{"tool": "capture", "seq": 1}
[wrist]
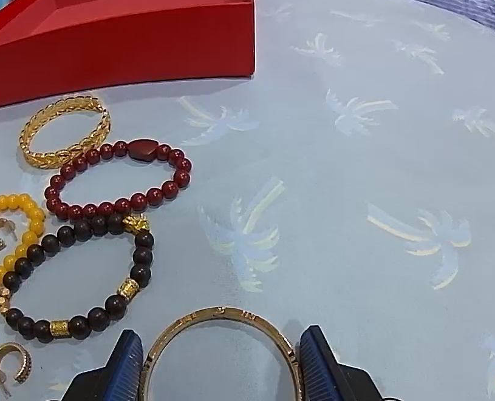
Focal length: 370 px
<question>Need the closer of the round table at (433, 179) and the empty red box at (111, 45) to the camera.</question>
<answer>The round table is in front.</answer>
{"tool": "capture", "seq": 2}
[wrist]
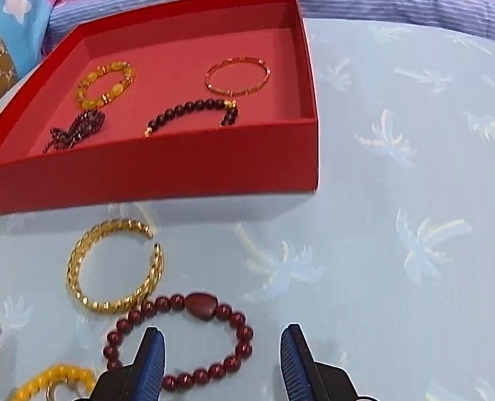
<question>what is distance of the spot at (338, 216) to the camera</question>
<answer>Roughly 20.2 centimeters from the viewpoint.</answer>
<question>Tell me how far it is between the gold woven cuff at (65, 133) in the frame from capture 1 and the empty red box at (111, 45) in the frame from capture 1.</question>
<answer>About 6.1 centimeters.</answer>
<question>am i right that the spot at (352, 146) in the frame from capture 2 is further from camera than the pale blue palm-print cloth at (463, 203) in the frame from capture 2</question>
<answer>Yep</answer>
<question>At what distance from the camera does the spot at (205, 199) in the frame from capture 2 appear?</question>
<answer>The camera is 22.1 centimeters from the spot at (205, 199) in the frame from capture 2.</answer>
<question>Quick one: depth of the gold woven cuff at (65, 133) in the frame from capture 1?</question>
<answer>I'd say 20.3 centimeters.</answer>
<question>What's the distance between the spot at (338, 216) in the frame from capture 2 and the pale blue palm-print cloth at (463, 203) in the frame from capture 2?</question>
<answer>~7.8 centimeters</answer>
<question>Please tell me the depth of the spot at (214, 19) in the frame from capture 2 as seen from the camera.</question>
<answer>Approximately 36.3 centimeters.</answer>
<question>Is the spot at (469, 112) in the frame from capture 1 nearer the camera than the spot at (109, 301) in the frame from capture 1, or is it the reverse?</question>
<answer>I'd say the spot at (109, 301) in the frame from capture 1.</answer>
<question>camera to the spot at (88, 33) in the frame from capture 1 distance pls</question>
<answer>I'd say 20.0 centimeters.</answer>
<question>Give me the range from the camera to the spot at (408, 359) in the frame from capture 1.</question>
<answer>Roughly 11.6 centimeters from the viewpoint.</answer>
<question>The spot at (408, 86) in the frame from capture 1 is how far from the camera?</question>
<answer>23.3 centimeters from the camera.</answer>
